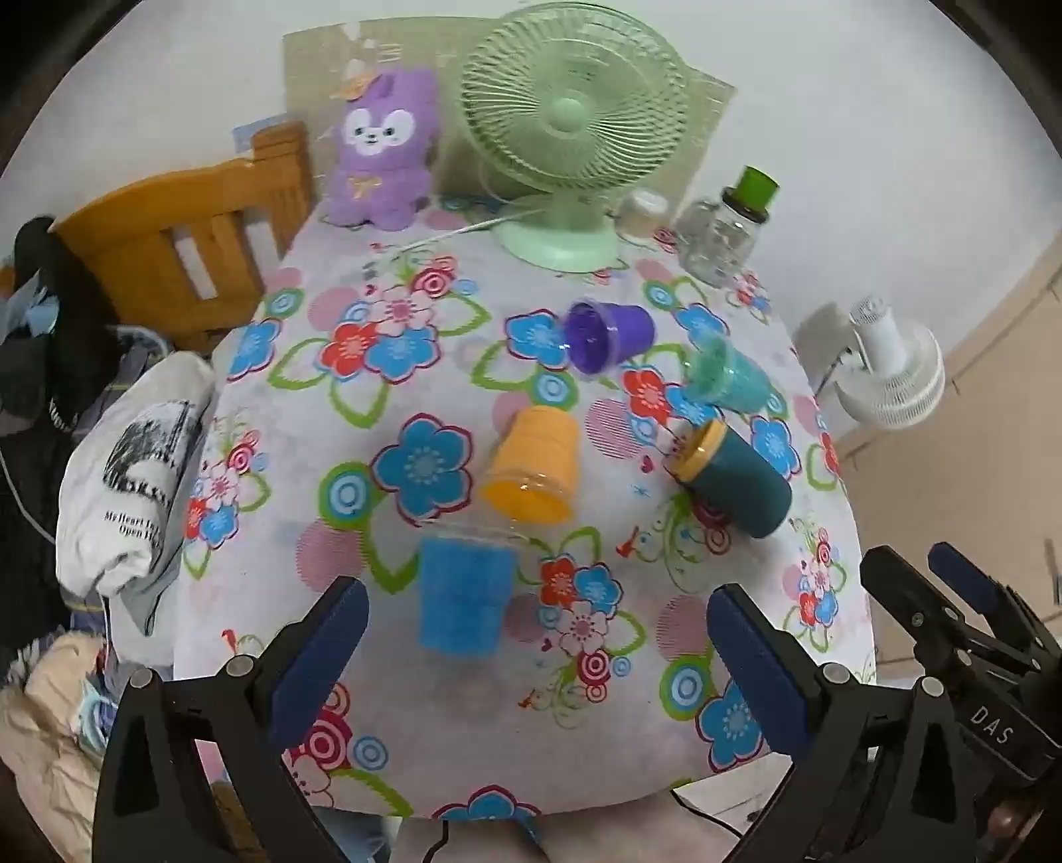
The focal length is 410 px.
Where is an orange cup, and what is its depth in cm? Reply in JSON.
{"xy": [532, 477], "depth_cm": 25.9}
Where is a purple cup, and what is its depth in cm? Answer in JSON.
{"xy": [603, 334], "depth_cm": 37.0}
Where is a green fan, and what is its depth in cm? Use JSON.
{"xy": [577, 124], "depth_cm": 25.5}
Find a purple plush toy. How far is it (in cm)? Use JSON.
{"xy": [389, 127], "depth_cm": 33.3}
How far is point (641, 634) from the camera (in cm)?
29.7
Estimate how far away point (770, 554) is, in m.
0.349
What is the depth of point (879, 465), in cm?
105.1
